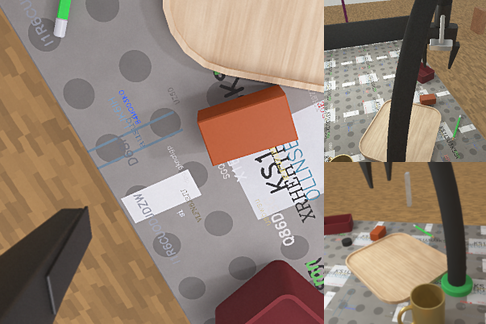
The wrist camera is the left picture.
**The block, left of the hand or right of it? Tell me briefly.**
Right for the block.

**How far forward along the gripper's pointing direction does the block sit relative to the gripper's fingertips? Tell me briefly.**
Approximately 7.3 inches.

